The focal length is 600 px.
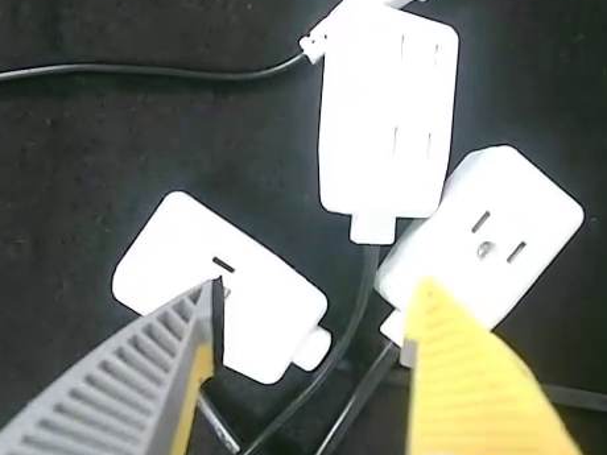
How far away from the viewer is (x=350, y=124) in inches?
5.63

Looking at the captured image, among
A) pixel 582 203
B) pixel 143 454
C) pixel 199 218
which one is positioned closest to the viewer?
pixel 143 454

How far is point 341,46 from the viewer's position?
0.14 metres

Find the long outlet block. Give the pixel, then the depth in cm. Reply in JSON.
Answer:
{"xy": [389, 127], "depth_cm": 14.3}

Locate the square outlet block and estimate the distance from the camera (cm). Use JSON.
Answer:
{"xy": [495, 239], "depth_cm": 15.3}

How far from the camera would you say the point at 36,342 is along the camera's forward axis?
0.514ft

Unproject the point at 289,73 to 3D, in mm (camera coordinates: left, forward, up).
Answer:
(4, 162, 42)

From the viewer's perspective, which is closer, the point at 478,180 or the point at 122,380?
the point at 122,380

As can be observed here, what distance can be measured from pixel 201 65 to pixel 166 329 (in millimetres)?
78

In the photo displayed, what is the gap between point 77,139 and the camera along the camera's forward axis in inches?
6.12

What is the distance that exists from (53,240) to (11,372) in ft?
0.12

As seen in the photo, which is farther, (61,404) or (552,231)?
(552,231)

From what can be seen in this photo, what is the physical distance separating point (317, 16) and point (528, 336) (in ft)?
0.35

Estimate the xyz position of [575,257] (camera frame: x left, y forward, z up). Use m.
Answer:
(-0.076, 0.176, -0.008)

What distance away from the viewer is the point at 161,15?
157mm

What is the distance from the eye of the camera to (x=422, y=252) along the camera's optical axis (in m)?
0.15

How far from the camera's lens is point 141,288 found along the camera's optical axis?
0.14 meters

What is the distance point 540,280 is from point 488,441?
0.10 meters

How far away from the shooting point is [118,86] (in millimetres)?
156
